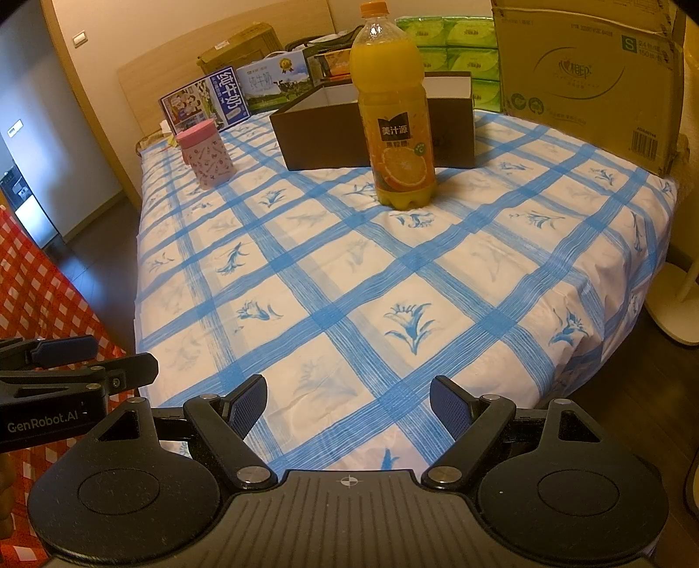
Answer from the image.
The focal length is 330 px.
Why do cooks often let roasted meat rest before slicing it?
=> Resting helps the meat hold on to its juices when it is cut.
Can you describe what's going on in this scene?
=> A black gripper with two jaws reaches toward a table covered with a blue and white flowered cloth. On the table are a large bottle of orange drink, a pink-lidded container, stacked green packs and several boxes. A red checked cloth hangs at the left, near a doorway.
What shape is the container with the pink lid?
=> It is roughly cylindrical.
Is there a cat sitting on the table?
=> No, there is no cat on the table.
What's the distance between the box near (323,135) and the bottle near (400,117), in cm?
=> 20.5 centimeters
